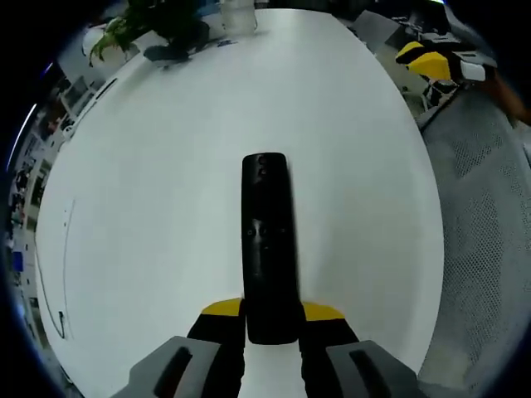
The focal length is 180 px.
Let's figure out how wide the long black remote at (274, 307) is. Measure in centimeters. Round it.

4 cm.

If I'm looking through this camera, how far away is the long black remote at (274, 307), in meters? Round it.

0.10 m.

